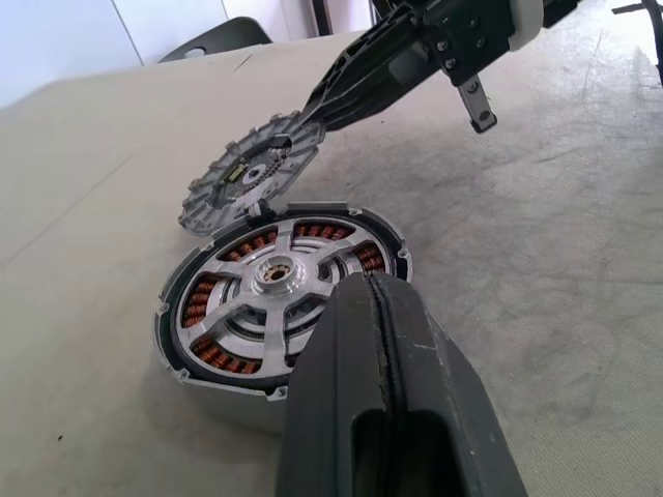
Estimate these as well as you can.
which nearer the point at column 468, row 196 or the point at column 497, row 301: point at column 497, row 301
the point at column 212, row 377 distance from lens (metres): 0.131
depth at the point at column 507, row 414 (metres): 0.128
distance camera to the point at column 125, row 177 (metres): 0.333
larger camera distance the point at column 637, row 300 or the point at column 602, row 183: point at column 602, row 183
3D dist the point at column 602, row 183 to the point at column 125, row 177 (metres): 0.334
